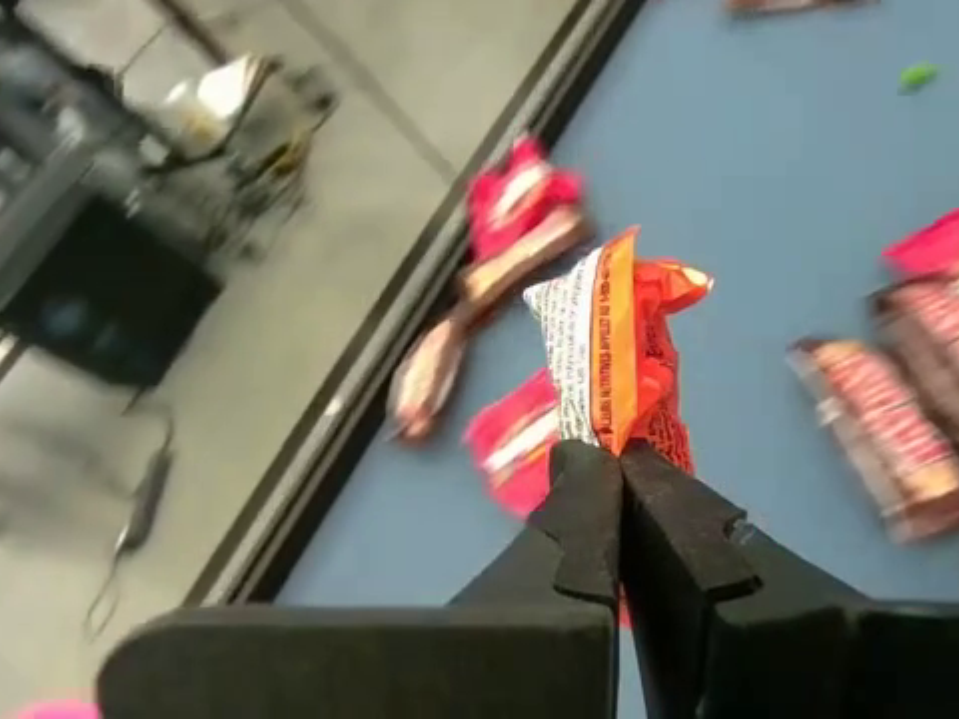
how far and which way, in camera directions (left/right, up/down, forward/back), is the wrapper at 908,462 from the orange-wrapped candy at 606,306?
Right 126mm, then down 47mm, then forward 129mm.
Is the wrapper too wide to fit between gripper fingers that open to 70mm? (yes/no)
No.
